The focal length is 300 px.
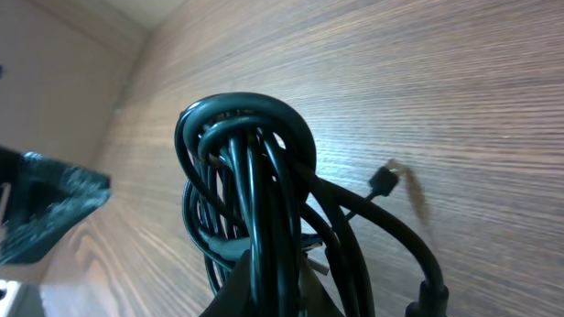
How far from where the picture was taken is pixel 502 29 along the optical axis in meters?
0.190

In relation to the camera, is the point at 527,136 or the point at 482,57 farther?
the point at 482,57

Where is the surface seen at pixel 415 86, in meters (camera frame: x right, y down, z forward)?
(0.097, -0.053, 0.218)

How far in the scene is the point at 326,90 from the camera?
27.9cm

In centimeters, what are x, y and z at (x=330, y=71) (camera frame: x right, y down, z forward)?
(4.7, -8.4, 28.5)

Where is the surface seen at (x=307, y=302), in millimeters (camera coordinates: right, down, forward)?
(5, 30, 62)

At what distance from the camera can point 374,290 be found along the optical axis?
188mm

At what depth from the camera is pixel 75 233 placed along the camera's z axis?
69.7 centimetres

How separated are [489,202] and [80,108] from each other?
0.927 metres

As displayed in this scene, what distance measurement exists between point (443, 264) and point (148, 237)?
15.24 inches

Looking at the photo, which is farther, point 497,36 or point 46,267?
point 46,267

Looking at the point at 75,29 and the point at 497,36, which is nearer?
the point at 497,36

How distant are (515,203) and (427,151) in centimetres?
5.6

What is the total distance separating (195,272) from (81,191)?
199mm

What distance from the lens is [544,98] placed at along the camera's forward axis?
0.162m

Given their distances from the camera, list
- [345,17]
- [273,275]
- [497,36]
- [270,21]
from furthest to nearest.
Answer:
[270,21] > [345,17] > [497,36] > [273,275]

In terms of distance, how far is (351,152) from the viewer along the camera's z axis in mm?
237

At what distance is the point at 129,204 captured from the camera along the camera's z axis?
519mm

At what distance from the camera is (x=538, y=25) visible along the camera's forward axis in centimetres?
17.7

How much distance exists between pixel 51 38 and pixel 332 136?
0.852 metres

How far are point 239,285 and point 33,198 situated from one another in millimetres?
167

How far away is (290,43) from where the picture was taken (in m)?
0.348

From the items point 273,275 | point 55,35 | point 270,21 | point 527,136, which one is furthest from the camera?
point 55,35
